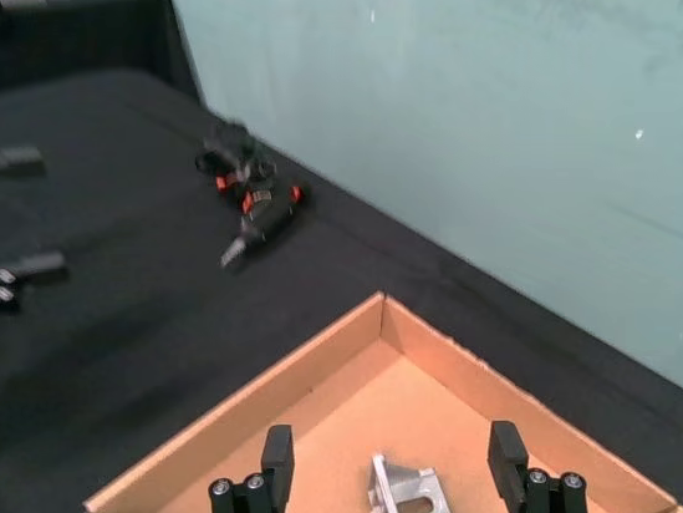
Operator: At what distance from the camera does the spot at [342, 397] appear?
A: 310 mm
B: 176 mm
C: 548 mm
D: 100 mm
Robot: A: 310 mm
Operator: What's the distance from my viewpoint to the spot at [594, 94]?
A: 294 mm
B: 529 mm
Robot: B: 529 mm
Operator: For my depth test, please say which of the spot at [638, 42] and the spot at [132, 255] is the farther object.
A: the spot at [132, 255]
B: the spot at [638, 42]
Robot: B: the spot at [638, 42]
Operator: Give me the depth of the spot at [126, 89].
A: 990 mm
B: 637 mm
Robot: B: 637 mm
Operator: Which is closer to the camera if you compare the spot at [49, 244] and the spot at [636, 108]?
A: the spot at [636, 108]
B: the spot at [49, 244]
Robot: B: the spot at [49, 244]
Operator: Say how far the spot at [594, 94] is from the spot at [342, 397].
A: 275 mm
B: 442 mm
Robot: B: 442 mm
